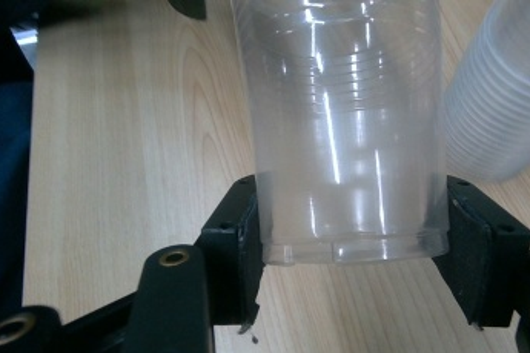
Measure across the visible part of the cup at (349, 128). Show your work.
Real span ≈ 4.9 cm
Endpoints: (253, 133), (441, 125)
Span in the image = √((441 - 253)² + (133 - 125)²) = 188 px
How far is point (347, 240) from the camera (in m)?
0.08
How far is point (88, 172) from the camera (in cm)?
23.1
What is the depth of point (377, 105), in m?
0.08
